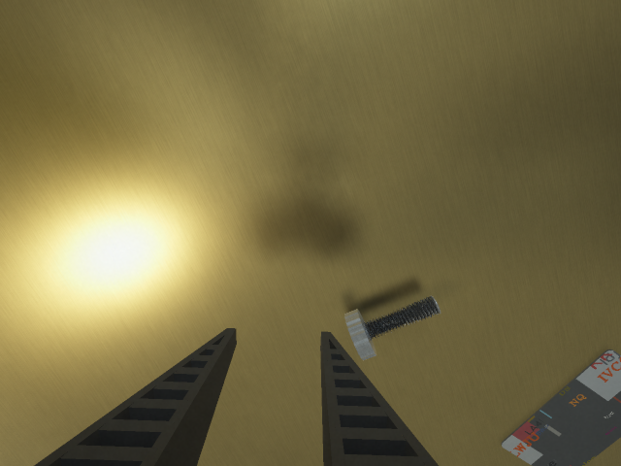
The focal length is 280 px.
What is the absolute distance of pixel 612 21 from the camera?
11.8 cm

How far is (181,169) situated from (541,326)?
207mm

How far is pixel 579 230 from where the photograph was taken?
140 mm

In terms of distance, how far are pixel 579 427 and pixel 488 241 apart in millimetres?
137

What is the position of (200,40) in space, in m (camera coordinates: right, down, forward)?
(-0.048, -0.084, 0.122)

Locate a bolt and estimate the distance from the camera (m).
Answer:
[386,323], 0.138 m

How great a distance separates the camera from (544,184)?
0.442 feet

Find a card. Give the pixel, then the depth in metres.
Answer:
(573,418), 0.168 metres

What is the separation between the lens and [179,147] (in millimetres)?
134

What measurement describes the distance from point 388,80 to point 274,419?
19.9 cm

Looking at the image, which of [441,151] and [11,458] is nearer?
[441,151]

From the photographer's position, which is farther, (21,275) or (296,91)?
(21,275)

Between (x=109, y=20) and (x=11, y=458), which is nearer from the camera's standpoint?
(x=109, y=20)

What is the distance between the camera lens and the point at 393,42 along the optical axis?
121 mm

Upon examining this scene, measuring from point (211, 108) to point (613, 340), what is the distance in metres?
0.245

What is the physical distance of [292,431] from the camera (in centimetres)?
17.6

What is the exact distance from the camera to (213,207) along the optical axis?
0.462 feet

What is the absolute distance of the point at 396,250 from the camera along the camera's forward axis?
145mm

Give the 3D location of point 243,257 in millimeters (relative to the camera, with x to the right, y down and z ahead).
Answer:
(-35, 13, 147)
